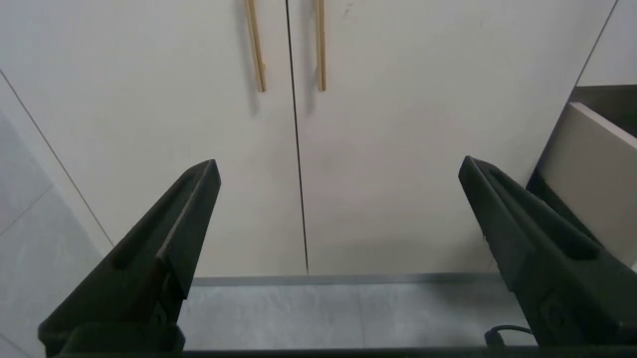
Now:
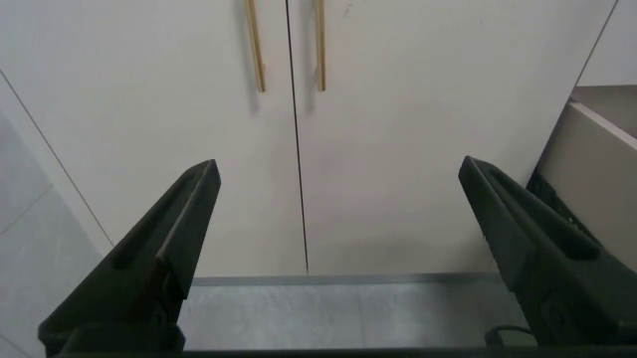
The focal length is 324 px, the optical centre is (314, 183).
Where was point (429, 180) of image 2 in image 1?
[429, 180]
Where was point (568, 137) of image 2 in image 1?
[568, 137]
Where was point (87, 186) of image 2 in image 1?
[87, 186]
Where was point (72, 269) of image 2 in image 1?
[72, 270]
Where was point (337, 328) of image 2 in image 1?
[337, 328]
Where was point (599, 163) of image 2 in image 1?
[599, 163]
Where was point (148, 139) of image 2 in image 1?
[148, 140]
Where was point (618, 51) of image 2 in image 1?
[618, 51]
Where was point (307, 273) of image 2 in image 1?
[307, 273]
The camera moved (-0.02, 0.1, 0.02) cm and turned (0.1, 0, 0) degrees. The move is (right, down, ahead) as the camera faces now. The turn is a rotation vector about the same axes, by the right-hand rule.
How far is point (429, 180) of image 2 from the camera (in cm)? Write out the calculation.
Same point in image 1: (429, 180)
Lens distortion: small
Corrected for the turn = (429, 180) rotated by (-0.1, 0, 0) degrees = (429, 181)
Parallax in y = 181 − 180 = 1 px, too small to triangulate
Depth ≈ 55.7 cm
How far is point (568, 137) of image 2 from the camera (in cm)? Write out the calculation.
Same point in image 1: (568, 137)
Lens distortion: too large to triangulate
Depth ≈ 49.1 cm
